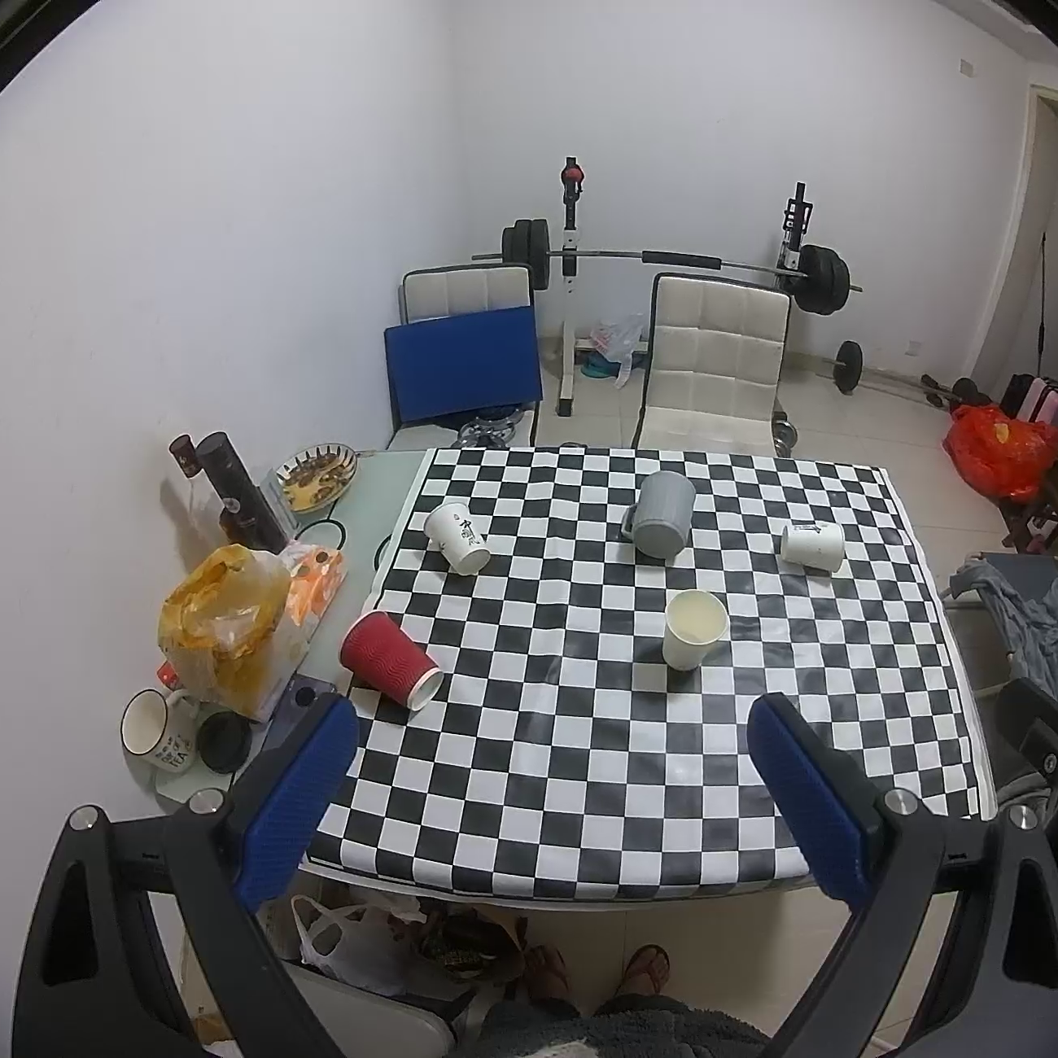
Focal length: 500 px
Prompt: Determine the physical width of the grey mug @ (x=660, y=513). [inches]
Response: 3.3 inches.

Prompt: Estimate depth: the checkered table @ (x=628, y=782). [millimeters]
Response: 509 millimeters.

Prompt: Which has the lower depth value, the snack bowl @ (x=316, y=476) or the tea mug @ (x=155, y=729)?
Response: The tea mug.

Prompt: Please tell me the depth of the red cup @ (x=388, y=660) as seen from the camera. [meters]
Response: 0.541 meters.

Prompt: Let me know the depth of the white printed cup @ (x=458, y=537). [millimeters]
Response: 675 millimeters.

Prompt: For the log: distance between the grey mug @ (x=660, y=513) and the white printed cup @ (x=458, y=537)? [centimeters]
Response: 27.7 centimeters.

